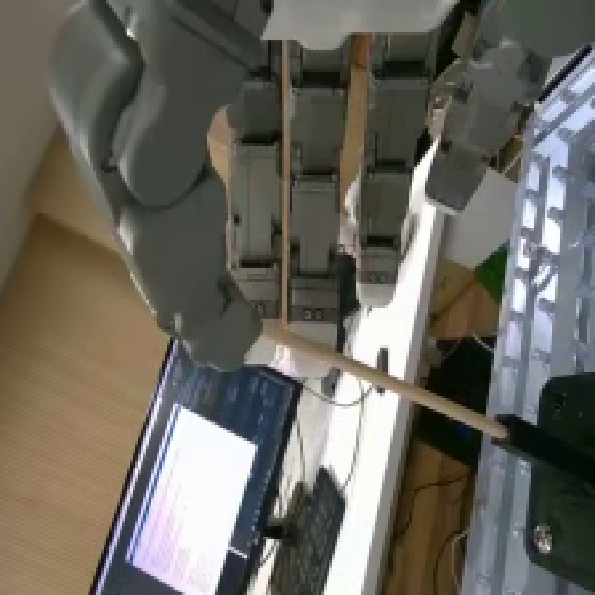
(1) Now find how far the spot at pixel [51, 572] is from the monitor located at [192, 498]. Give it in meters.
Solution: about 2.06 meters
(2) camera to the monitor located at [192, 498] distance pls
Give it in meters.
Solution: about 0.82 meters
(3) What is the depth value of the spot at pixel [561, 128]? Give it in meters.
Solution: about 0.26 meters
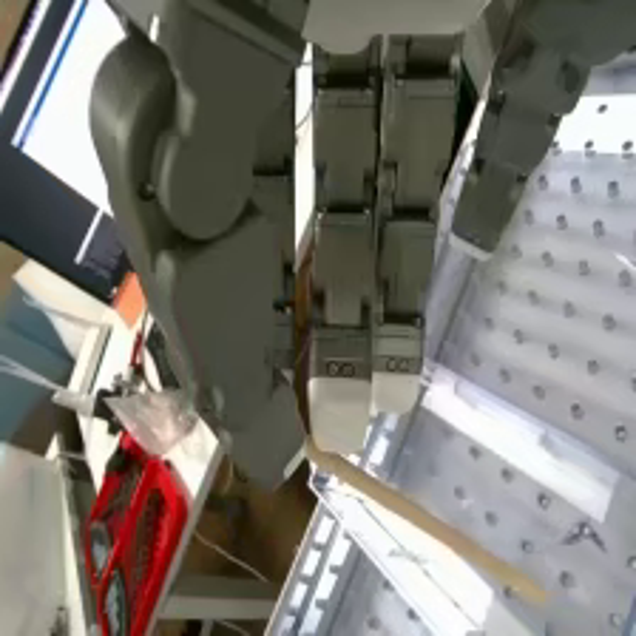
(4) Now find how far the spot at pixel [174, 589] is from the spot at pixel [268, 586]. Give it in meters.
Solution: about 0.21 meters
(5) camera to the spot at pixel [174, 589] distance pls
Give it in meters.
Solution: about 0.62 meters
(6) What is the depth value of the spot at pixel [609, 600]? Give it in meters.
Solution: about 0.22 meters
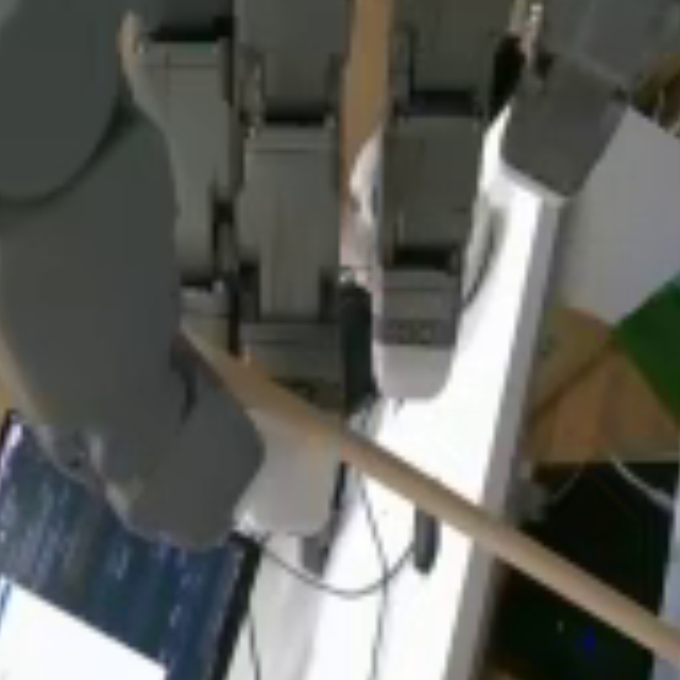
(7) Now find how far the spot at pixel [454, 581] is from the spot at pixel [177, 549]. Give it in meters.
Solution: about 0.39 meters
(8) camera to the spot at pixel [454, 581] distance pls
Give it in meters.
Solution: about 0.54 meters
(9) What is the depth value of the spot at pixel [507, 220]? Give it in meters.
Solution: about 0.67 meters
